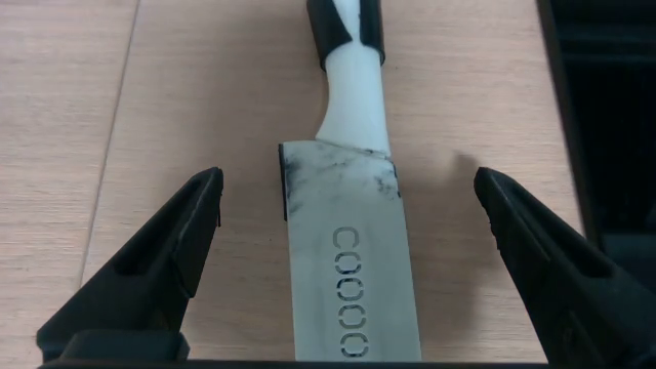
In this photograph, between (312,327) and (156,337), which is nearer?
(156,337)

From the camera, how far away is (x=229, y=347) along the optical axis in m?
0.128

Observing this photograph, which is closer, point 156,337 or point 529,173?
point 156,337

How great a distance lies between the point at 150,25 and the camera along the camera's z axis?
0.158 meters

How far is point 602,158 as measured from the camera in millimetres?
140

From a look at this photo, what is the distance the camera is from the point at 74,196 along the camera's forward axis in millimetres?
143

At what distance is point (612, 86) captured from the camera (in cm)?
14.7

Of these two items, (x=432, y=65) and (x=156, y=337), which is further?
(x=432, y=65)

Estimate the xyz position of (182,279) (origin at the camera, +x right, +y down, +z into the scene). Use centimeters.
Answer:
(-3.7, 2.5, 8.7)

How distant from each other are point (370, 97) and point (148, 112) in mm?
98

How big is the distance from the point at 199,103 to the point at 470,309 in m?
0.143

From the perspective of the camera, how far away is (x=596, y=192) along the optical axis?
0.452 ft

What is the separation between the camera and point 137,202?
0.141m

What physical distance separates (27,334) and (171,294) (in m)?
0.101

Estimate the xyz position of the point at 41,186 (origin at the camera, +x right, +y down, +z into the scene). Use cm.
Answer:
(-12.4, 0.1, 14.4)

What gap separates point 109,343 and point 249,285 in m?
0.076

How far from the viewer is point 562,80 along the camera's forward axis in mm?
148

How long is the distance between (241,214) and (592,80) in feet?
0.538

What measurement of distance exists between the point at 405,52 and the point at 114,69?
13.4 centimetres

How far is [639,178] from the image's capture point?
13.8cm

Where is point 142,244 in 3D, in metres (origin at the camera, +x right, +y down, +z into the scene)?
(-0.046, 0.015, 0.083)
